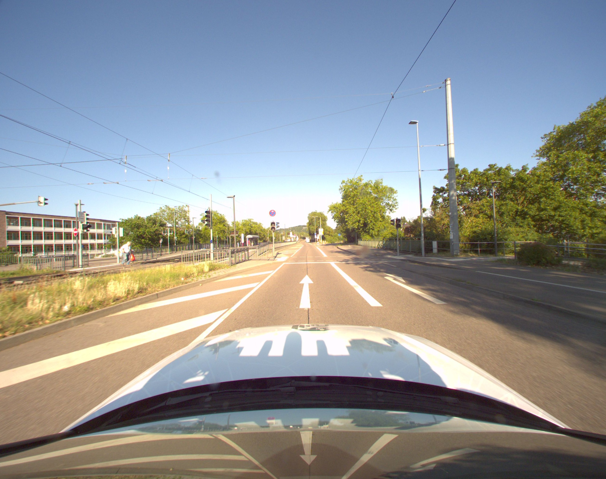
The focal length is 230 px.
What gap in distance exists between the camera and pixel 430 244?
56.7 ft

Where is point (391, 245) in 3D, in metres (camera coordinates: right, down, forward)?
(9.44, 0.83, 25.48)

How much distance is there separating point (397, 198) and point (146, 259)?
4036cm

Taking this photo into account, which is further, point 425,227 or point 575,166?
point 575,166

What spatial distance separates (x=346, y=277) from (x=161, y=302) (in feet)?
20.9

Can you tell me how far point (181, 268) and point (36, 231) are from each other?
331 feet

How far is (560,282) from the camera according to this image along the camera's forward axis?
6.21m

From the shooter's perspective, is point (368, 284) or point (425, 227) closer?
point (368, 284)

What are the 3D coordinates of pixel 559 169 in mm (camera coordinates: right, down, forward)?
(29925, -8036, 26942)

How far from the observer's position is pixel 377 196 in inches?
1847

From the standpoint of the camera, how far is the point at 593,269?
755 cm

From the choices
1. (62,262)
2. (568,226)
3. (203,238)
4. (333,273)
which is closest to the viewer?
(333,273)

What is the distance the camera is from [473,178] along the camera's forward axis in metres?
22.2

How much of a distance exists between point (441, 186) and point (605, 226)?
12.4 meters

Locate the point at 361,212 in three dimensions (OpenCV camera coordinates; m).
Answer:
(10.28, -4.71, 42.86)

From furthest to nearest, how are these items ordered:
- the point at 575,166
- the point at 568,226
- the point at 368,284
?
the point at 575,166
the point at 568,226
the point at 368,284

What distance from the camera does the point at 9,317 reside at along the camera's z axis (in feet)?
12.6

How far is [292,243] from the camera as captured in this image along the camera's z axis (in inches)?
2549

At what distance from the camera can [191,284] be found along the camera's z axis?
762cm

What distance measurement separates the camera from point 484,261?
11261mm

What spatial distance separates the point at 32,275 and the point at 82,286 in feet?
31.6

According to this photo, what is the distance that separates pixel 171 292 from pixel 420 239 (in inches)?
738

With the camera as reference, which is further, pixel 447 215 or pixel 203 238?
pixel 203 238
